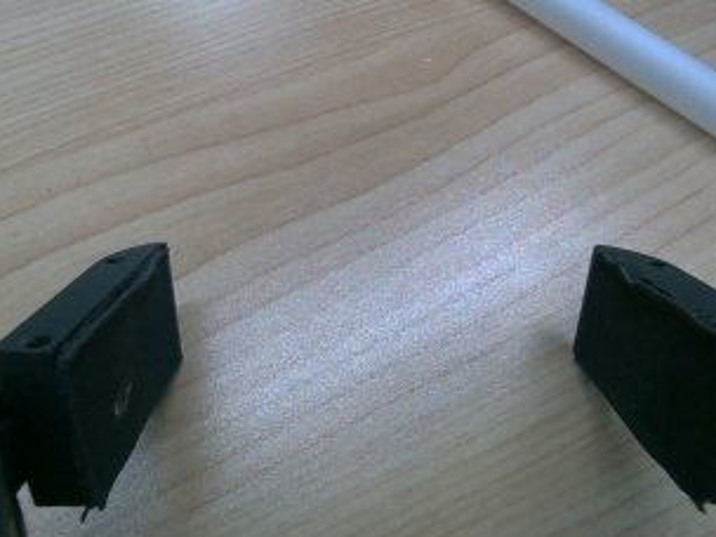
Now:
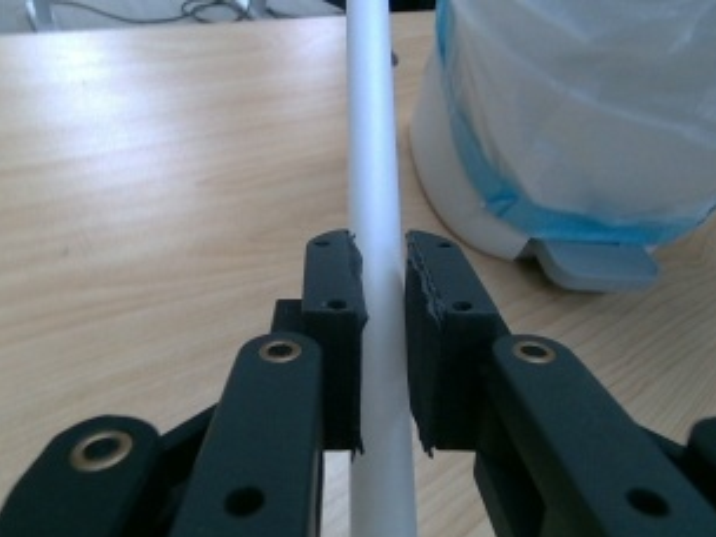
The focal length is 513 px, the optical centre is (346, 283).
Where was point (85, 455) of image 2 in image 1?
on the gripper
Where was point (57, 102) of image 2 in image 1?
out of view
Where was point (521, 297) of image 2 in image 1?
out of view
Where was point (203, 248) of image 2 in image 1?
out of view
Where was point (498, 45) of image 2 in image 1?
out of view
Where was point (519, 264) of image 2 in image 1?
out of view
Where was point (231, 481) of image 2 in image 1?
on the gripper
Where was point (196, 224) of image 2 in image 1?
out of view
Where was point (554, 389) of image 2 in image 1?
on the gripper
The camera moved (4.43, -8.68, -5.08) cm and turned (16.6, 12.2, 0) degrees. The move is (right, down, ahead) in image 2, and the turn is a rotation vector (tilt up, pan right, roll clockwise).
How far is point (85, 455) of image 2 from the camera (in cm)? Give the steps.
Match in image 1: it moves with the camera, so can't triangulate
Depth: about 5.9 cm
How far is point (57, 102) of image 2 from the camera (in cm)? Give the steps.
Match in image 1: out of view, so can't triangulate
Depth: about 33.4 cm
